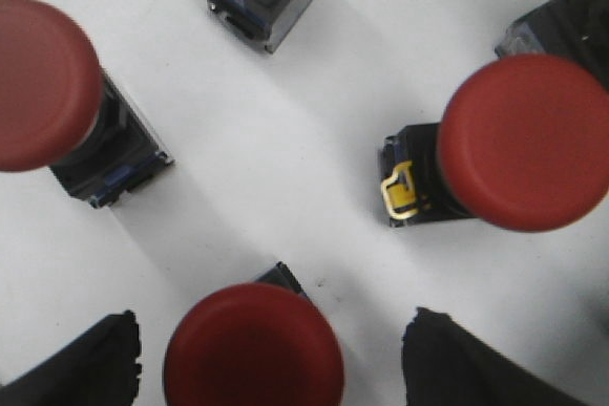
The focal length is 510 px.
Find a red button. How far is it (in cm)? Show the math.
Location: (523, 131)
Opposite edges: (523, 56), (523, 230)
Apparent span = 230 - 56 = 174 px
Real span ~ 3.7 cm
Distance = focal length * real span / apparent span = 510 * 3.7 / 174 = 10.8 cm
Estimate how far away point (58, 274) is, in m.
0.184
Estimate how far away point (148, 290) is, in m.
0.183
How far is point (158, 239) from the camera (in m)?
0.184
